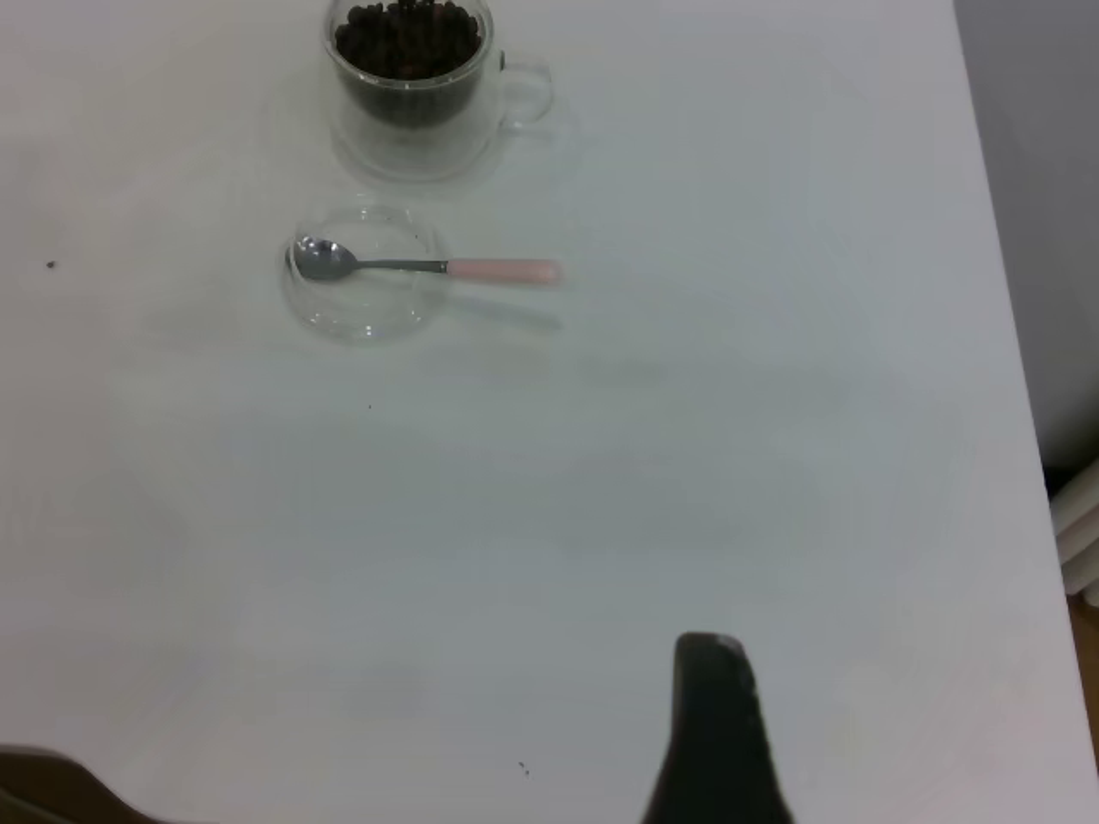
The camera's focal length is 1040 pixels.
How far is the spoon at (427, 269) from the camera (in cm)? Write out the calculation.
True span ≈ 14.1 cm
Opposite edges: (287, 256), (555, 282)
Span in the image = √((555 − 287)² + (282 − 256)²) = 269 px
Depth = focal length × true span ÷ span in the image = 1040 × 14.1 ÷ 269 = 54.5 cm
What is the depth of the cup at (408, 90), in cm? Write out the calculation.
True span ≈ 13.0 cm
Opposite edges: (327, 90), (552, 90)
Span in the image = 552 − 327 = 225 px
Depth = focal length × true span ÷ span in the image = 1040 × 13.0 ÷ 225 = 60.1 cm
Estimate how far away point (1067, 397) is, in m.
1.165
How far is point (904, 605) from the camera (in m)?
0.485
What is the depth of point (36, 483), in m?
0.480
